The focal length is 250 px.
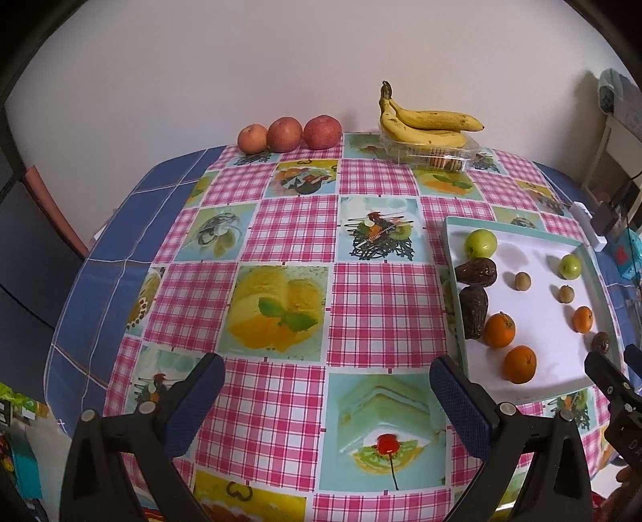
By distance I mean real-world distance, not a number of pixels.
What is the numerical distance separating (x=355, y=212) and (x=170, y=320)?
0.292 meters

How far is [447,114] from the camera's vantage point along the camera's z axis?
337 mm

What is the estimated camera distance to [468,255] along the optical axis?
0.265 meters

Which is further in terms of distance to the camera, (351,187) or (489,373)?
(351,187)

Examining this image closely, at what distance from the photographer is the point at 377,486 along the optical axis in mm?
159

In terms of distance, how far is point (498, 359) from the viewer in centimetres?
20.7

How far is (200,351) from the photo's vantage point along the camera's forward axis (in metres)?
0.247

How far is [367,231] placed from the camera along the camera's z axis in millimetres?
320

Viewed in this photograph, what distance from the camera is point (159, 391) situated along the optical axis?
22.1cm

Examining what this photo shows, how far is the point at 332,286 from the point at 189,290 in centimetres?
19.1

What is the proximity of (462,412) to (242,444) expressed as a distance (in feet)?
0.670

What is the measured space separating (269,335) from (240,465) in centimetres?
14.2

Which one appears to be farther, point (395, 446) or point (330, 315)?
point (330, 315)

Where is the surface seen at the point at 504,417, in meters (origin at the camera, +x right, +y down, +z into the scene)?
(0.059, 0.045, 0.056)

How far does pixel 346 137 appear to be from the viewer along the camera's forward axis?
1.587ft

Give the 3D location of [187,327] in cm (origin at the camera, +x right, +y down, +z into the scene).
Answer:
(-16.9, 5.4, 26.5)

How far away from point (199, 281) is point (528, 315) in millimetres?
428

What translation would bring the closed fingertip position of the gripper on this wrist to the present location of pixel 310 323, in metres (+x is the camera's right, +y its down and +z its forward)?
(-0.015, 0.008, 0.126)

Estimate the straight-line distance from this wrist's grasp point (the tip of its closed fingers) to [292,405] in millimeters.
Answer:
118

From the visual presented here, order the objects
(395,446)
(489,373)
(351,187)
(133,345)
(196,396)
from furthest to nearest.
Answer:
(351,187), (133,345), (489,373), (395,446), (196,396)

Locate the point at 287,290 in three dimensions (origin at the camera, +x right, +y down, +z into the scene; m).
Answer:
(-0.044, 0.009, 0.282)

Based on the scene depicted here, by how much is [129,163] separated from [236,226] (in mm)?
644

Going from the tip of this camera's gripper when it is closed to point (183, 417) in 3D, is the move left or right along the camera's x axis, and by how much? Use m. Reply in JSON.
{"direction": "left", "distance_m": 0.049}

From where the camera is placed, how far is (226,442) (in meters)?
0.191

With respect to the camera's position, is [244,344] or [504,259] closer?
[244,344]

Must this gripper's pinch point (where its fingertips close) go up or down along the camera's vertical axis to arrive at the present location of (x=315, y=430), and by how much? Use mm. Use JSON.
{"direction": "down", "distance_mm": 100}

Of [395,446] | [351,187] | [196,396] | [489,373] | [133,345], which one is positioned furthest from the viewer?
[351,187]
